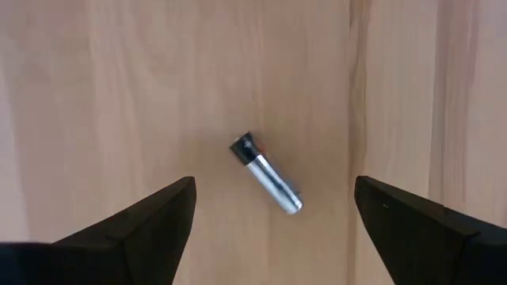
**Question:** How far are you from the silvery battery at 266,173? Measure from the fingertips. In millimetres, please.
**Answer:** 26 millimetres.

